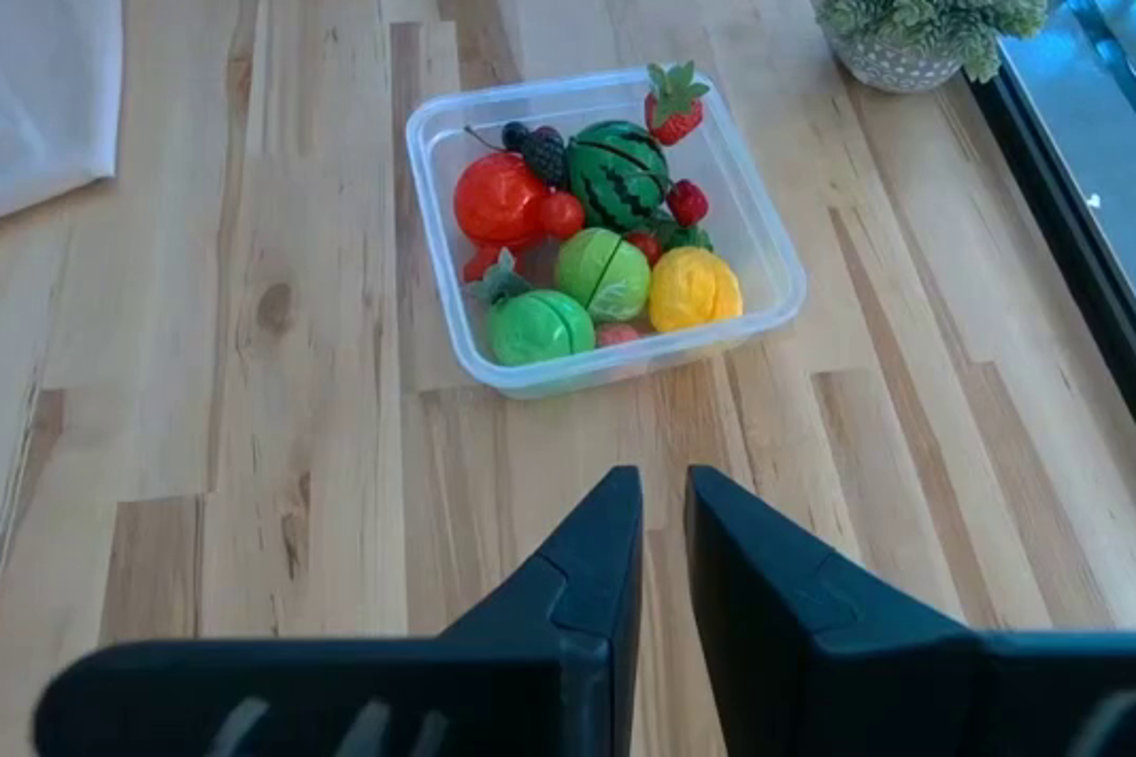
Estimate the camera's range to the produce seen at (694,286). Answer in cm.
37.3 centimeters.
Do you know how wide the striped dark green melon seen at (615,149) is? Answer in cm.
5.4 centimeters.
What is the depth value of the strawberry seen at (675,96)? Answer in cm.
38.7 centimeters.
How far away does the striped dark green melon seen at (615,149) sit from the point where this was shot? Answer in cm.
37.9 centimeters.
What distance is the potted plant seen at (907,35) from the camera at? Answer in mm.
435 millimeters.
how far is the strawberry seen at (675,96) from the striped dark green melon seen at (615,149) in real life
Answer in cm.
4.8 centimeters.
